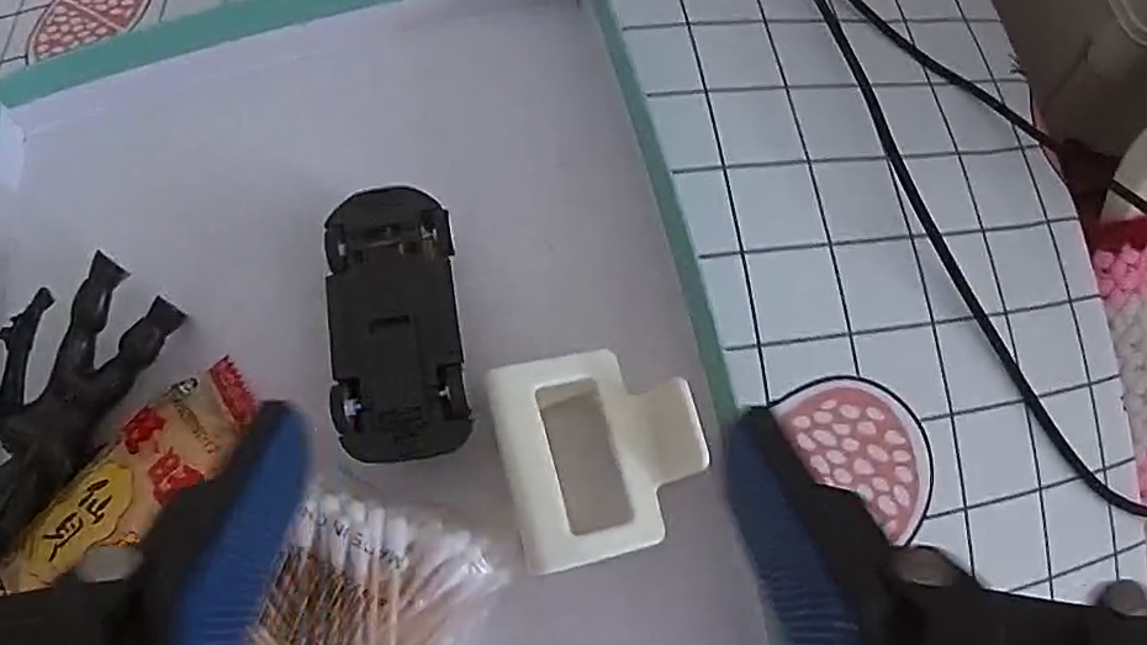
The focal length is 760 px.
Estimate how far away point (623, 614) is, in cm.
17.6
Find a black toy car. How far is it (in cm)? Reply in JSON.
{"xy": [387, 241], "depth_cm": 19.8}
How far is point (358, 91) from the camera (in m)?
0.25
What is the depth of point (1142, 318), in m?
0.20
